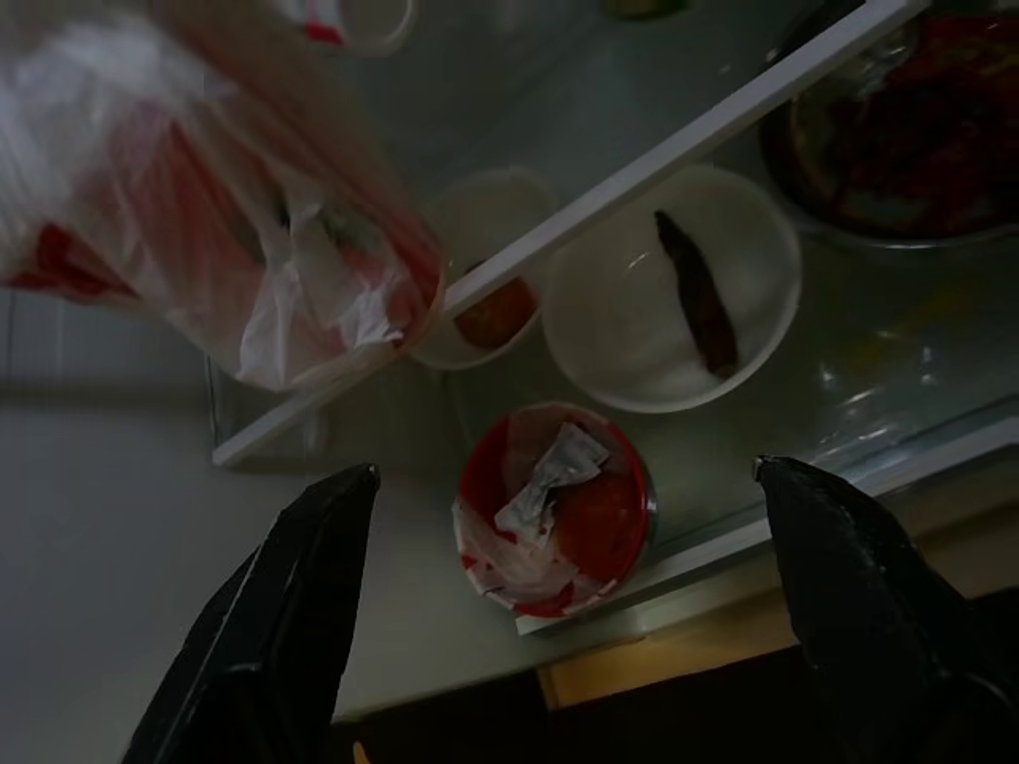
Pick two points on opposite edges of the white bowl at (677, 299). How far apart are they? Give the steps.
Real size ≈ 15.4 cm
Edge pixels: (564, 372), (791, 226)
Size in pixels = √((791 − 564)² + (372 − 226)²) = 270 px
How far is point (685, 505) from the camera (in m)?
0.402
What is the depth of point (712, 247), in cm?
40.8
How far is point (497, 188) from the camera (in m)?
0.472
